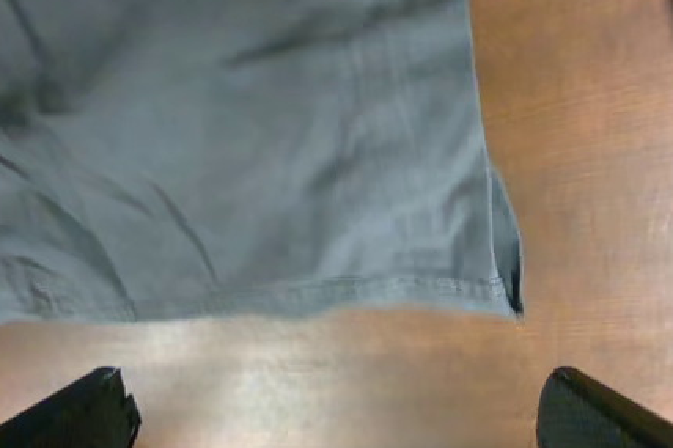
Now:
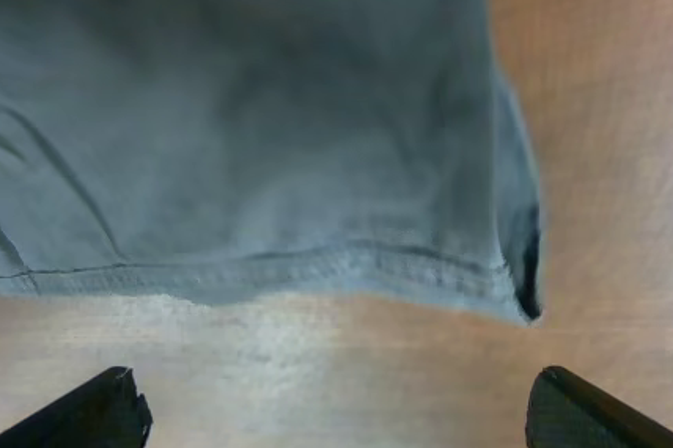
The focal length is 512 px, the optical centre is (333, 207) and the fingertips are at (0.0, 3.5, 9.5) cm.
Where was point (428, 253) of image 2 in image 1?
[450, 273]
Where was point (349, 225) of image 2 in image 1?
[398, 257]
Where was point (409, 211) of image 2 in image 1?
[438, 247]
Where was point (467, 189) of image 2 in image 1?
[475, 230]
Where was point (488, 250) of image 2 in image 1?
[488, 269]
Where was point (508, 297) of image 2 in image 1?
[503, 300]
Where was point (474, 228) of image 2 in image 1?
[479, 255]
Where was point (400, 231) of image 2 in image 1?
[432, 260]
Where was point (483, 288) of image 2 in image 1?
[486, 294]
